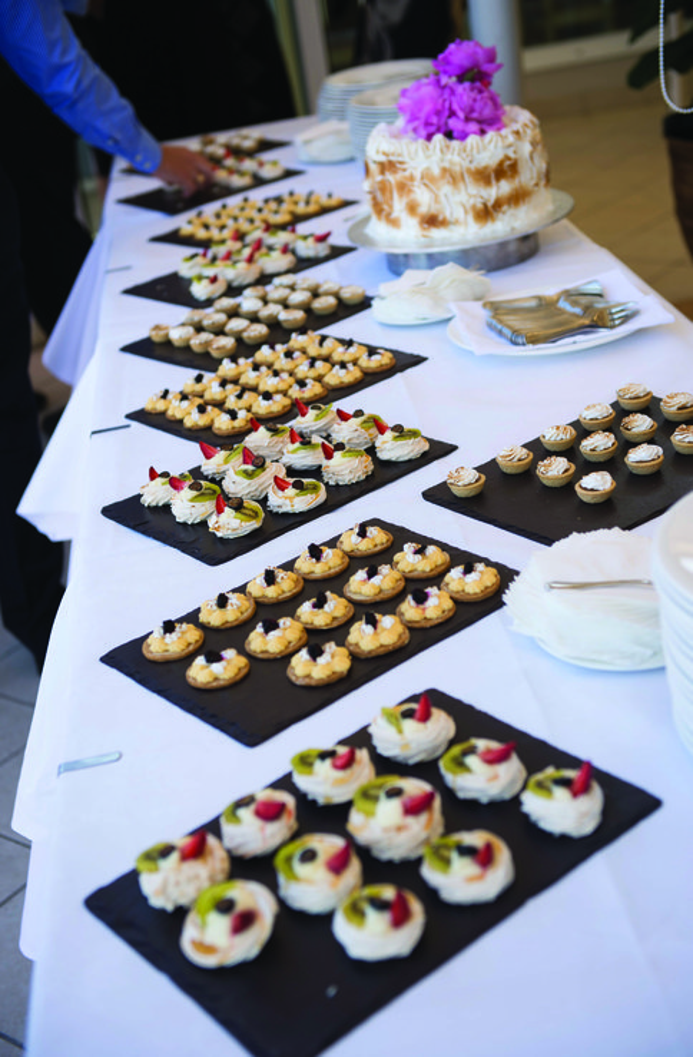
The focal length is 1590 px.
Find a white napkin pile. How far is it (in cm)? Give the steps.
Pixel: (592, 609)
Endpoints: (526, 567), (660, 639)
Apparent size = sqrt((660 - 526)^2 + (639 - 567)^2) = 152 px
Actual size ≈ 14.6 cm
Distance from the camera = focal length * actual size / apparent size = 1590 * 14.6 / 152 = 152.7 cm
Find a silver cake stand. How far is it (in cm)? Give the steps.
Pixel: (467, 248)
Endpoints: (358, 245), (570, 211)
Apparent size = sqrt((570 - 358)^2 + (245 - 211)^2) = 215 px
Actual size ≈ 32.4 cm
Distance from the camera = focal length * actual size / apparent size = 1590 * 32.4 / 215 = 239.6 cm
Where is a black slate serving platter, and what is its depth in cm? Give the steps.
Pixel: (268, 676)
Endpoints: (162, 696), (514, 573)
Apparent size = sqrt((514 - 162)^2 + (696 - 573)^2) = 373 px
Actual size ≈ 36.9 cm
Distance from the camera = focal length * actual size / apparent size = 1590 * 36.9 / 373 = 157.3 cm
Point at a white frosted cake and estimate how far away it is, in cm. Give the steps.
Pixel: (457, 182)
Endpoints: (368, 194), (547, 171)
Apparent size = sqrt((547 - 368)^2 + (194 - 171)^2) = 180 px
Actual size ≈ 26.5 cm
Distance from the camera = focal length * actual size / apparent size = 1590 * 26.5 / 180 = 234.1 cm
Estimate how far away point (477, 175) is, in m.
2.307
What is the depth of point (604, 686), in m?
1.520
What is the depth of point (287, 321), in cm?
236.2
